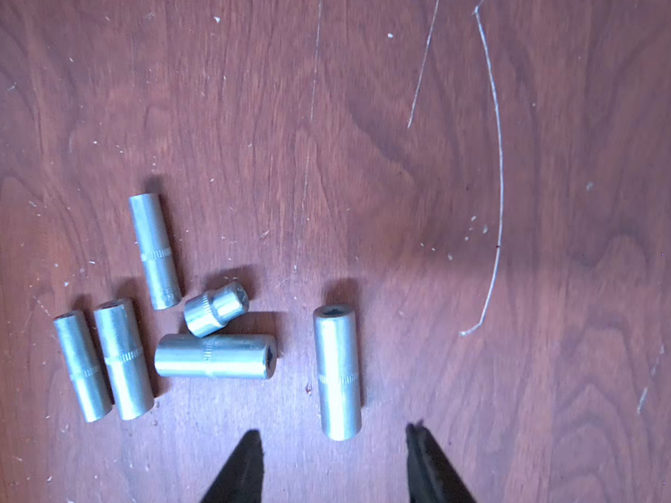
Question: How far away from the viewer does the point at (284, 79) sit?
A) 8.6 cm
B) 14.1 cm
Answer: B

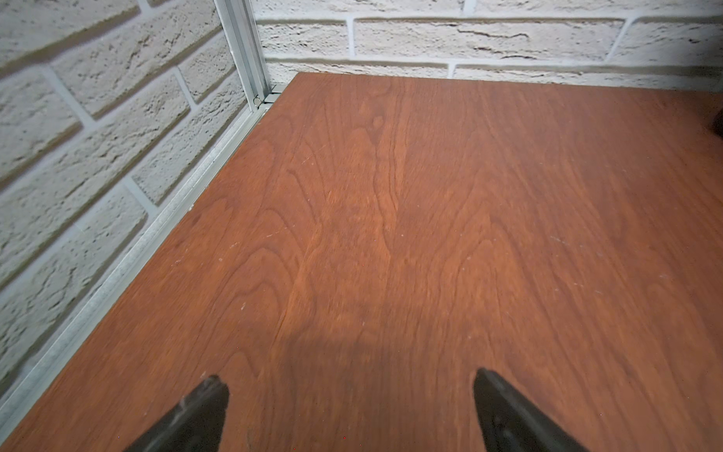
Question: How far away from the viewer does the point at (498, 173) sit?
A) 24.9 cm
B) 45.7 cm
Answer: A

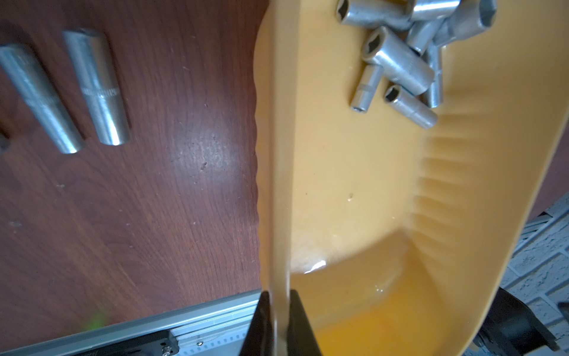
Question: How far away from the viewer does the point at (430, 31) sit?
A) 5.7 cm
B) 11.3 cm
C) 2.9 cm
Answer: B

